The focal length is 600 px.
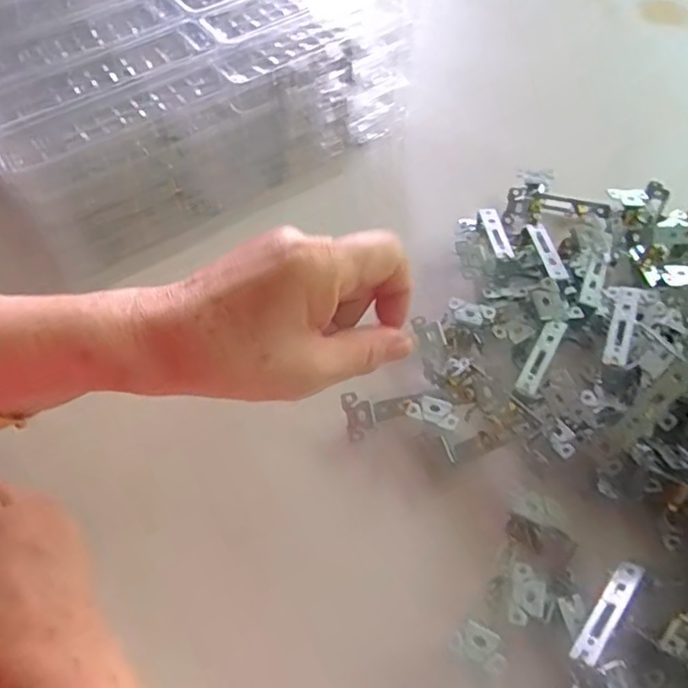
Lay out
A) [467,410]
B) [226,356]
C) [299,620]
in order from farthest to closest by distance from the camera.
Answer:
1. [467,410]
2. [299,620]
3. [226,356]

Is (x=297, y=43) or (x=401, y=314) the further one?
(x=297, y=43)

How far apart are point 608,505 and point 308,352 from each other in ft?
0.79

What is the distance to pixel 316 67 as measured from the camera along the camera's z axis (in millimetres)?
486

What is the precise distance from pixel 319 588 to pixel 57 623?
0.14m

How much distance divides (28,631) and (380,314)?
9.29 inches

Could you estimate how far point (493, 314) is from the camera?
0.43 meters

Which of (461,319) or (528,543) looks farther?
(461,319)

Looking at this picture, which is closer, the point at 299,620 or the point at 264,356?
the point at 264,356

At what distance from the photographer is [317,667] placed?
0.34 metres

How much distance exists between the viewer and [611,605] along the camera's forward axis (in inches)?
12.55

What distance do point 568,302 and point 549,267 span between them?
0.03m

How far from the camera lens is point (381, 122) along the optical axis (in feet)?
1.86

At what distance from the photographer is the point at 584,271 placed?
0.46 m

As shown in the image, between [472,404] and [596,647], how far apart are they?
157 mm

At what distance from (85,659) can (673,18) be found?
2.788 feet

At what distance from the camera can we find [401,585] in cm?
35.7

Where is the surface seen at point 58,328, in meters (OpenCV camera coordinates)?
(-0.129, -0.007, 0.270)

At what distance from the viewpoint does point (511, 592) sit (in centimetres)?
33.3

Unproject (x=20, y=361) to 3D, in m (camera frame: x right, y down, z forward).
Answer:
(-0.147, 0.008, 0.272)

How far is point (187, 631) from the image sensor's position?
34.8cm

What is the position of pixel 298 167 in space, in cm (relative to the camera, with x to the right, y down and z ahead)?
(-4.4, -17.0, 57.7)

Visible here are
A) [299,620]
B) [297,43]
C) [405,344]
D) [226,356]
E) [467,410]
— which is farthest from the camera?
[297,43]
